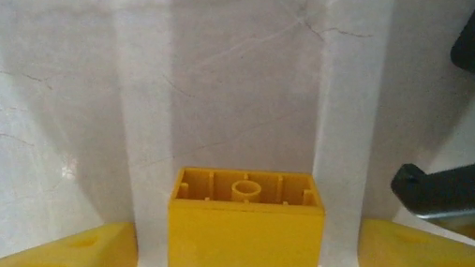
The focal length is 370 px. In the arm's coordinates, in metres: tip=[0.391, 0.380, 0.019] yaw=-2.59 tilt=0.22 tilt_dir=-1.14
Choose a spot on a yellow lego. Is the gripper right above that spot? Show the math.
Yellow lego: pixel (246, 227)
Where the gripper would land: (247, 240)
Offset right in the picture ≈ 0.000 m
Offset up in the picture ≈ 0.014 m
Picture right, in the arm's axes = (cos(yaw), sin(yaw)) = (cos(-2.59), sin(-2.59)) = (-0.852, -0.524)
Picture up, in the arm's axes = (-sin(yaw), cos(yaw)) = (0.524, -0.852)
Move = offset right * picture right + offset up * picture up = 0.000 * (-0.852, -0.524) + 0.014 * (0.524, -0.852) = (0.007, -0.012) m
New position = tip + move = (0.391, 0.380) + (0.007, -0.012) = (0.398, 0.368) m
Length of the move = sqrt(0.007^2 + (-0.012)^2) = 0.014 m
Lined up (within 0.02 m)? 0.014 < 0.02, so yes
